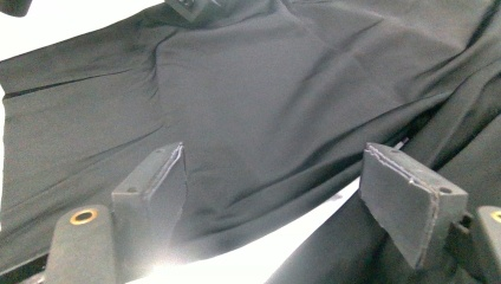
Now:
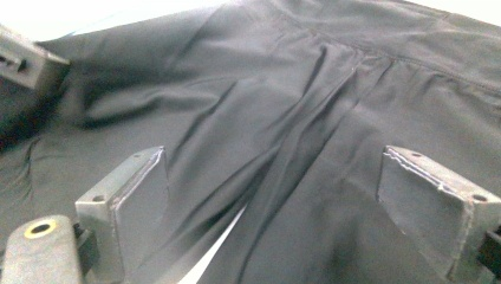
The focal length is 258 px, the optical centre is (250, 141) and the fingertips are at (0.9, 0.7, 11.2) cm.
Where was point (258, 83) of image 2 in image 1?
[404, 27]
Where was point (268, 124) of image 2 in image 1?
[417, 73]
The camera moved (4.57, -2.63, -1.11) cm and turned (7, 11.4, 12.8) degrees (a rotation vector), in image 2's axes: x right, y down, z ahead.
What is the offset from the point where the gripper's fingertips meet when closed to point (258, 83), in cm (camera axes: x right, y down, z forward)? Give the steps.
Same point in image 1: (404, 27)
Lens distortion: small
With the camera's turn undone = (404, 27) rotated by (-7, -11.4, -12.8) degrees = (315, 48)
Parallax in x = 315 - 258 = 57 px
Pixels from centre = 315 - 250 = 65 px
Depth = (focal length * move right - pixels from centre * move ahead) / parallax = (258 * 4.57 - 65 * (-1.11)) / 57 = (1179.06 - (-72.15)) / 57 = 1251.21 / 57 = 22.0 cm
Right of the camera = (x - centre x) * depth / focal length = (258 - 250) * 22.0 / 258 = 0.7 cm
Down from the camera = (y - centre y) * depth / focal length = (83 - 141) * 22.0 / 258 = -4.9 cm
Offset = (right, down, depth) - fingertips = (0.7, -4.9, 22.0) - (0.9, 0.7, 11.2) = (-0.2, -5.6, 10.8) cm
Between the fingers? no
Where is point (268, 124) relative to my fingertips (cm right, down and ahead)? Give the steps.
Same point in image 1: (417, 73)
Lens distortion: small
With the camera's turn undone = (417, 73) rotated by (-7, -11.4, -12.8) degrees = (335, 85)
Parallax in x = 335 - 268 = 67 px
Pixels from centre = 335 - 250 = 85 px
Depth = (focal length * move right - pixels from centre * move ahead) / parallax = (258 * 4.57 - 85 * (-1.11)) / 67 = (1179.06 - (-94.35)) / 67 = 1273.41 / 67 = 19.0 cm
Right of the camera = (x - centre x) * depth / focal length = (268 - 250) * 19.0 / 258 = 1.3 cm
Down from the camera = (y - centre y) * depth / focal length = (124 - 141) * 19.0 / 258 = -1.3 cm
Offset = (right, down, depth) - fingertips = (1.3, -1.3, 19.0) - (0.9, 0.7, 11.2) = (0.4, -2.0, 7.8) cm
Between the fingers? no
